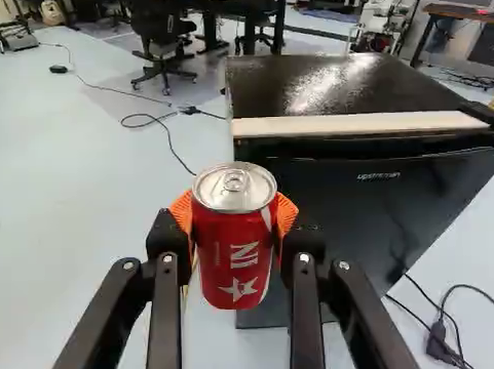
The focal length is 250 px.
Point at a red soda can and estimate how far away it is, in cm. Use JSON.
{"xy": [234, 257], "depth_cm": 16.3}
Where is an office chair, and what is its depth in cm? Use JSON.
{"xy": [158, 27], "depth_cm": 192.2}
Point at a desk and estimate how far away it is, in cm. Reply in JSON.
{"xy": [251, 4], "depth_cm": 166.8}
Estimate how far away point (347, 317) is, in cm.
11.1
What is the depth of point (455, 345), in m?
0.822
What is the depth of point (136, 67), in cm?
282.7
